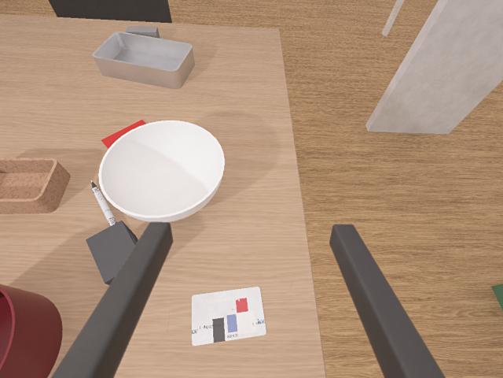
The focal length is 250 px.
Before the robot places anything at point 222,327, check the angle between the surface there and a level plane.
0°
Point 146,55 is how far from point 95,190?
367 mm
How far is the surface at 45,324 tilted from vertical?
0°
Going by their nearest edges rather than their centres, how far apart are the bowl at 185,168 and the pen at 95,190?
32 mm
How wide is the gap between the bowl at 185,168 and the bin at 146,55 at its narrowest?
170 mm
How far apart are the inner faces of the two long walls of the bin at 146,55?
96 mm
